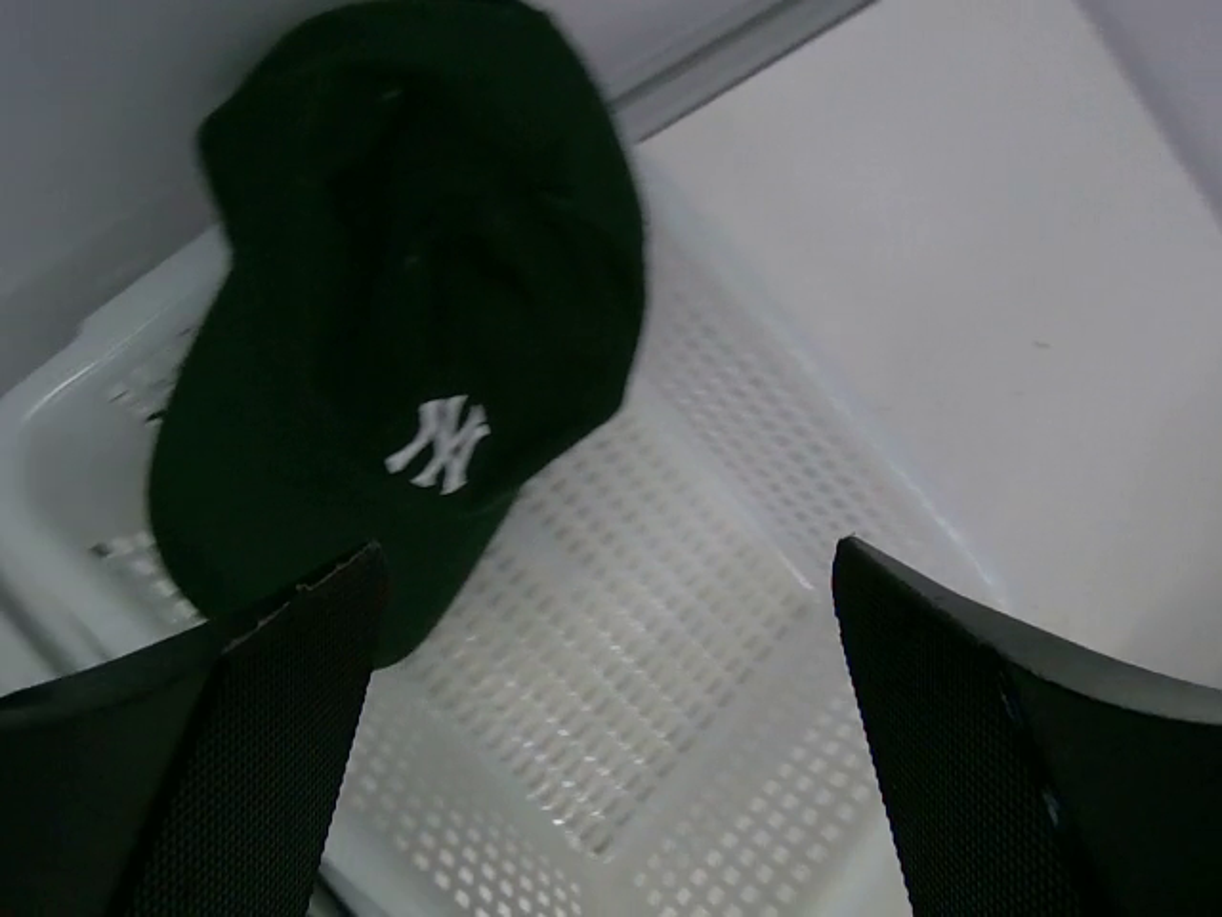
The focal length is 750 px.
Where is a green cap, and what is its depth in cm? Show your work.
Position in the image: (422, 325)
Endpoints: (216, 298), (630, 360)
Size in pixels = √((630 − 216)² + (360 − 298)²) = 419 px
Actual size ≈ 15.9 cm
Depth = focal length × actual size / size in pixels = 750 × 15.9 / 419 = 28.5 cm
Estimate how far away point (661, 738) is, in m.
0.391
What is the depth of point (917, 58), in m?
0.492
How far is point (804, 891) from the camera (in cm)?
40.2
